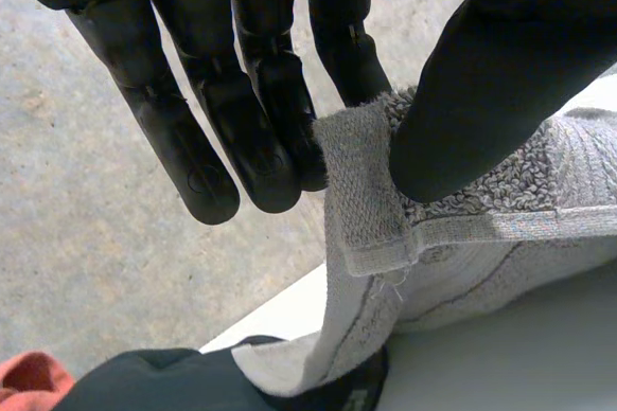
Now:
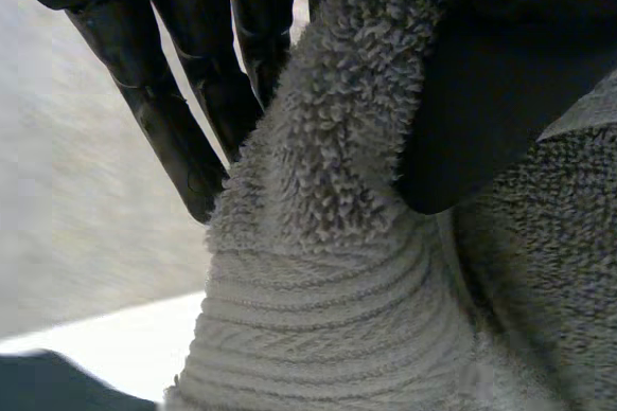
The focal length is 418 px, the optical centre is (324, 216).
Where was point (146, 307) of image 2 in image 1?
[304, 283]
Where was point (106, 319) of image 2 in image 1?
[278, 304]
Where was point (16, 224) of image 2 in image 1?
[179, 253]
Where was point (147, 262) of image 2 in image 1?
[288, 246]
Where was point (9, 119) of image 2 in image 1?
[139, 170]
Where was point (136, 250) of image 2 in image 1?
[275, 239]
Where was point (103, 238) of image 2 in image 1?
[246, 240]
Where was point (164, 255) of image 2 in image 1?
[299, 235]
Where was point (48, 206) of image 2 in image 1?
[195, 229]
